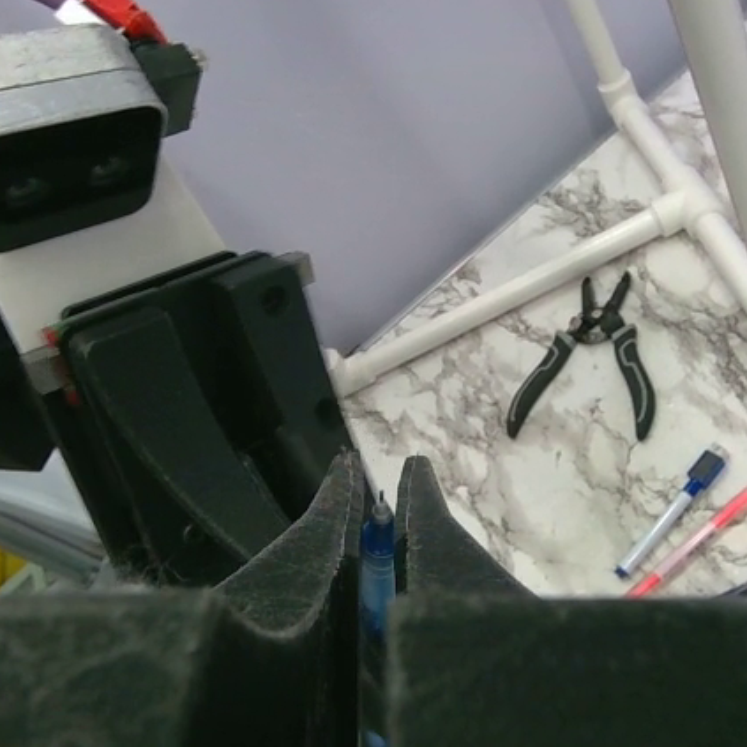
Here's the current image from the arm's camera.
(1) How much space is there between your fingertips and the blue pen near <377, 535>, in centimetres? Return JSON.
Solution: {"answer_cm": 5.0}
